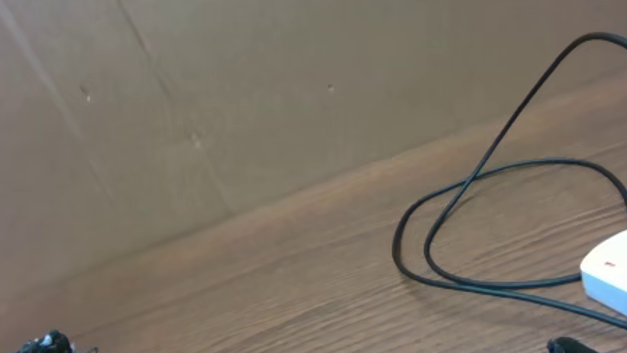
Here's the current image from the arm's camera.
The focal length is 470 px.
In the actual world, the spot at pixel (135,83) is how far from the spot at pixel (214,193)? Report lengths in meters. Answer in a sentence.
The Euclidean distance from the spot at pixel (135,83) to the spot at pixel (214,193) measures 0.177 meters.
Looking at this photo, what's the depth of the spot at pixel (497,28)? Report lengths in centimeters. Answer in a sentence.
The range from the camera to the spot at pixel (497,28) is 57.5 centimeters.
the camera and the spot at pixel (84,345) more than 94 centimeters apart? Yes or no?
No.
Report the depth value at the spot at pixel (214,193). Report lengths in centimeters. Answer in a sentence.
From the lens, the spot at pixel (214,193) is about 66.0 centimeters away.
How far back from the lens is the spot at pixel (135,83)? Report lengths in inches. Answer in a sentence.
The camera sees the spot at pixel (135,83) at a depth of 23.7 inches.
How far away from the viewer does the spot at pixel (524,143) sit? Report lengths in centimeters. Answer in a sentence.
The z-distance from the camera to the spot at pixel (524,143) is 52.1 centimeters.
